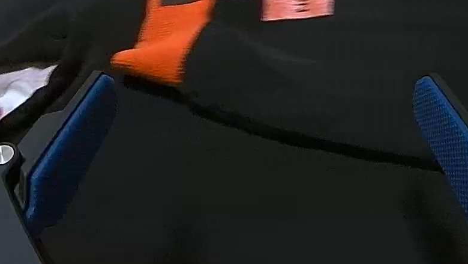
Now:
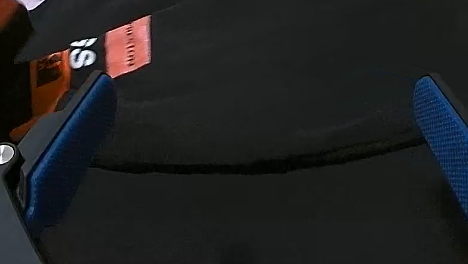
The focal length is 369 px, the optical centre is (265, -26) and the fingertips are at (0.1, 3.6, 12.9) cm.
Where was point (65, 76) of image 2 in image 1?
[205, 2]
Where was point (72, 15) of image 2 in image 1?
out of view
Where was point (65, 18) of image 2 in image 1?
out of view
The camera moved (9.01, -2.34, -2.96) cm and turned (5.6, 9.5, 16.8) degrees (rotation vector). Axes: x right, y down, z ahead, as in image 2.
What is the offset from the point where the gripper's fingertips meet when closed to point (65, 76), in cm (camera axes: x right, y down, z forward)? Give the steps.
Same point in image 1: (205, 2)
Lens distortion: too large to triangulate
Estimated depth ≈ 25.4 cm
Right of the camera ≈ -15.9 cm
Down from the camera ≈ 8.1 cm
Offset = (right, down, depth) - fingertips = (-15.9, 8.1, 25.4) - (0.1, 3.6, 12.9) = (-16.0, 4.5, 12.5) cm
Is that point where the fingertips would close? no
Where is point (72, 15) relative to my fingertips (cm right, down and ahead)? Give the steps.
Same point in image 1: out of view, so can't triangulate
Estimated depth ≈ 31.0 cm
Right of the camera ≈ -18.1 cm
Down from the camera ≈ 3.8 cm
Offset = (right, down, depth) - fingertips = (-18.1, 3.8, 31.0) - (0.1, 3.6, 12.9) = (-18.2, 0.2, 18.1) cm
Is that point where the fingertips would close? no
